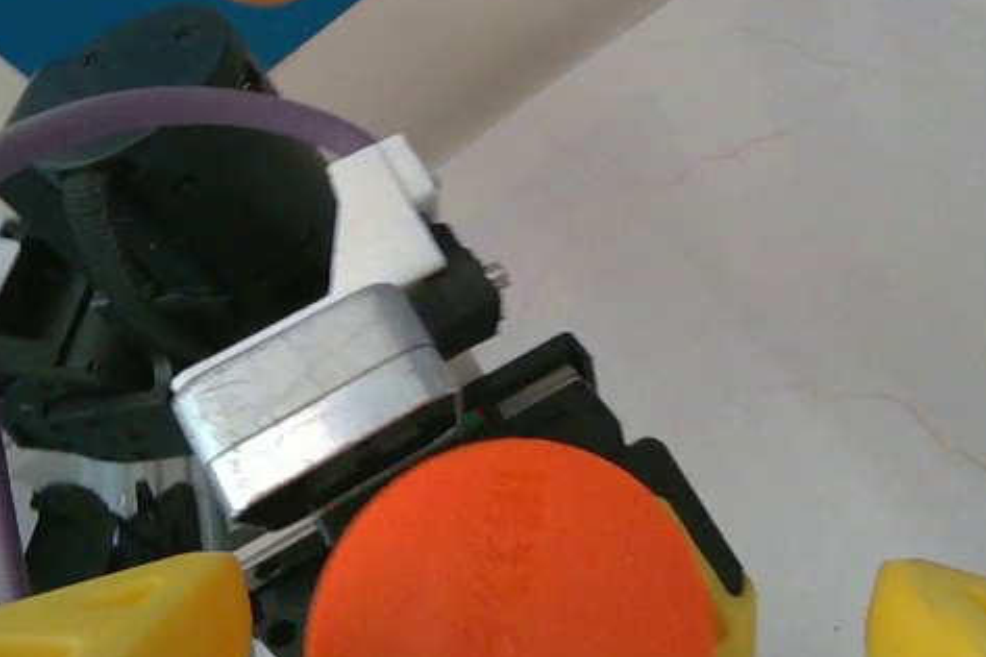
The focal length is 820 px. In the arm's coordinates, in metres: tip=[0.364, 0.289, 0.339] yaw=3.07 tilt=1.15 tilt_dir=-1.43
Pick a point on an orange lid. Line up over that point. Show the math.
Orange lid: at (511, 630)
Where the gripper would land: (561, 597)
Error right in the image ≈ -0.006 m
Error up in the image ≈ -0.003 m
Image right, in the arm's axes = (cos(yaw), sin(yaw)) = (cos(3.07), sin(3.07)) = (-0.997, 0.072)
Image up, in the arm's axes = (-sin(yaw), cos(yaw)) = (-0.072, -0.997)
Move = error right × image right + error up × image up = -0.006 × (-0.997, 0.072) + (-0.003) × (-0.072, -0.997) = (0.006, 0.003) m
New position = tip + move = (0.364, 0.289) + (0.006, 0.003) = (0.370, 0.292) m
Length of the move = √(0.006² + 0.003²) = 0.007 m
Lined up before moving (within 0.02 m)? 0.007 < 0.02, so yes
